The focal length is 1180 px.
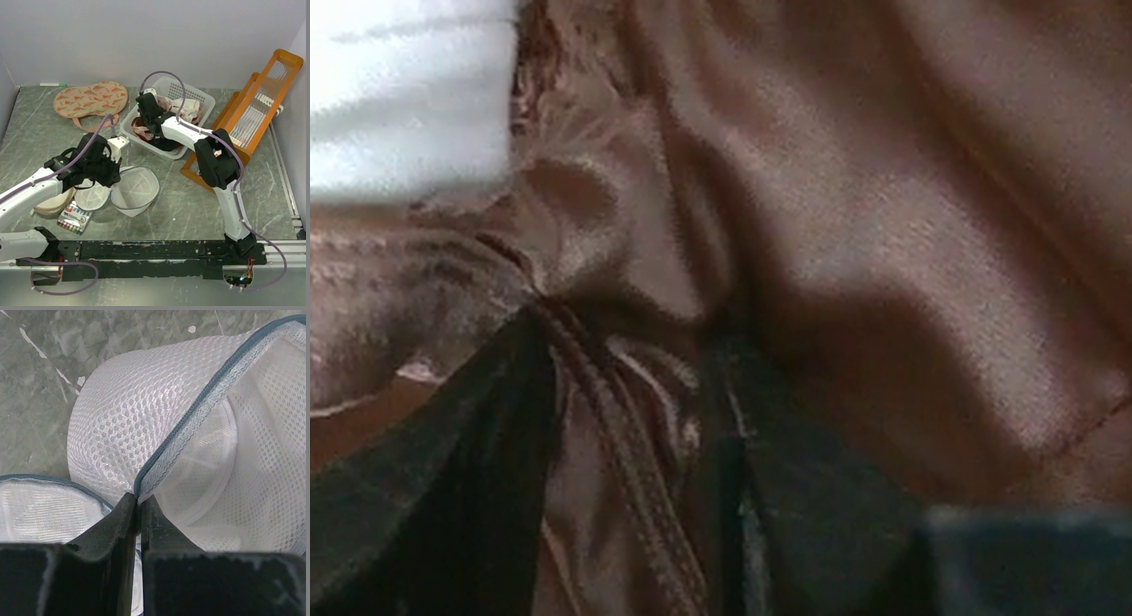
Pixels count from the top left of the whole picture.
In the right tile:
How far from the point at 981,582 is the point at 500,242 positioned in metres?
0.11

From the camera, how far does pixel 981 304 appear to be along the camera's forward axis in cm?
13.2

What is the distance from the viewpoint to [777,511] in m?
0.09

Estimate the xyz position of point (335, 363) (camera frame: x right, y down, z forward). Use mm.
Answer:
(-40, 6, 122)

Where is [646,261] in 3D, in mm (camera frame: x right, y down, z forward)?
(-9, -6, 138)

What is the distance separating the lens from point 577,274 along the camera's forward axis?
0.455 feet

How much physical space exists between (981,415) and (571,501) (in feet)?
0.15

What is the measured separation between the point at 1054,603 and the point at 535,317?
10.9 cm

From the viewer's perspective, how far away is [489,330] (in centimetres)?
13.7

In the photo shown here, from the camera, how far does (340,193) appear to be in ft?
0.41

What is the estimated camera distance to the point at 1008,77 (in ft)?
0.43

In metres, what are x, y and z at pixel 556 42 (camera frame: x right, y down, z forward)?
(-0.020, -0.033, 0.140)

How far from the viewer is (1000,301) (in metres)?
0.13

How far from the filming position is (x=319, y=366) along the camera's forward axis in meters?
0.12

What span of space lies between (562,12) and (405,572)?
3.23 inches

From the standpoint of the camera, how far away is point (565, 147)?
0.462 ft
